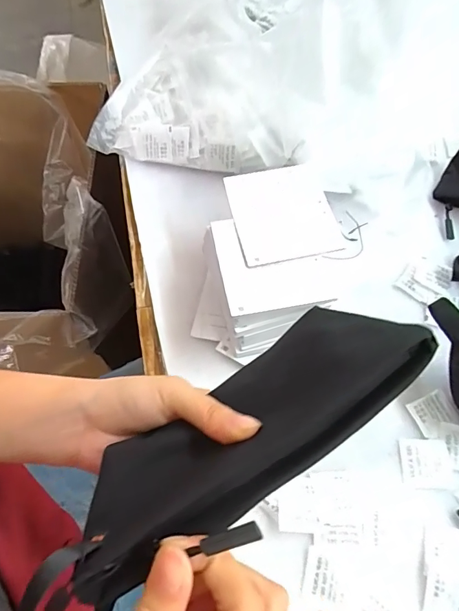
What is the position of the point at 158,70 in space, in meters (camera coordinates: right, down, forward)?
(-0.090, -0.298, 0.541)

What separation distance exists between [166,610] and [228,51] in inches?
19.68

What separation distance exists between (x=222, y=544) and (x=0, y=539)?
17.9 cm

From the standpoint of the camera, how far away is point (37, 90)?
82.5cm

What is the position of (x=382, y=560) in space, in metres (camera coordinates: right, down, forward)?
(0.120, 0.200, 0.335)

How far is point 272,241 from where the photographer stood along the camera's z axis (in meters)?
0.384

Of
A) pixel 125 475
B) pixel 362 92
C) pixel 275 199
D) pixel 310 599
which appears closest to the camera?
pixel 125 475

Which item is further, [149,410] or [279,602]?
[149,410]

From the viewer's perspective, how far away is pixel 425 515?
354 millimetres

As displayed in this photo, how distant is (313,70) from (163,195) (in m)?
0.213

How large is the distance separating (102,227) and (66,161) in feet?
0.731

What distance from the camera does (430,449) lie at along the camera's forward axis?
37.6 centimetres

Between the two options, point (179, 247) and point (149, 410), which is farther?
point (179, 247)

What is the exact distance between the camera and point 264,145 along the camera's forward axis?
1.594 ft

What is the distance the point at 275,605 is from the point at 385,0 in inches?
21.69

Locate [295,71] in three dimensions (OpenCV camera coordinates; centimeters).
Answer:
(6.9, -24.5, 44.6)

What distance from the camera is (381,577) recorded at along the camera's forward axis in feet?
1.083

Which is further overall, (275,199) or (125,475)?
(275,199)

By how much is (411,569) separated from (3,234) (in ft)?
3.963

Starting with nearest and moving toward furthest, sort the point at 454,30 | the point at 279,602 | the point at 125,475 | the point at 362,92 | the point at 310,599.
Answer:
the point at 279,602
the point at 125,475
the point at 310,599
the point at 362,92
the point at 454,30

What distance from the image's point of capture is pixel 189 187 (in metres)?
0.512

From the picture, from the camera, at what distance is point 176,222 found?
0.495 metres

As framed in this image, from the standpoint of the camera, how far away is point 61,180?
0.816 metres
